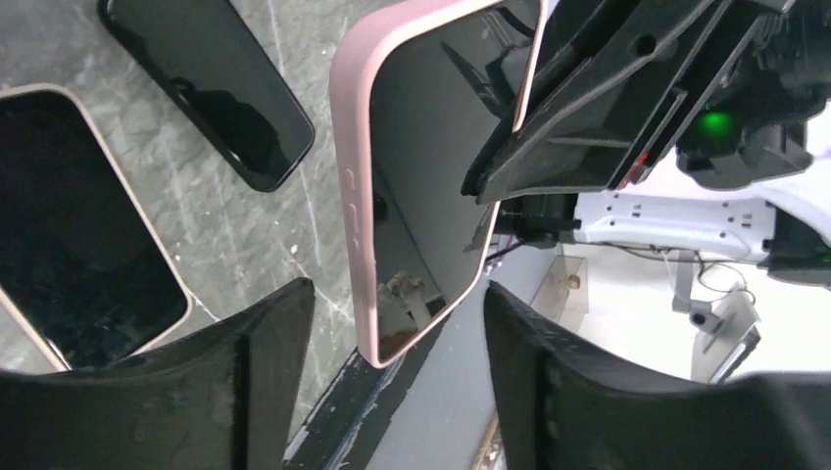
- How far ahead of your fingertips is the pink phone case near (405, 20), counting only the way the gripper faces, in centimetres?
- 1.1 centimetres
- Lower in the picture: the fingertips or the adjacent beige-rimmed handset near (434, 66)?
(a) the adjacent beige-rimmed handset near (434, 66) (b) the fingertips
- b
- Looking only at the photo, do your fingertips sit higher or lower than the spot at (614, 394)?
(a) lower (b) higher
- b
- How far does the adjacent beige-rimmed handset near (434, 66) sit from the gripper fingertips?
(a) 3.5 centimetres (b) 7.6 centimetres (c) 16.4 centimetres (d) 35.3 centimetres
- b
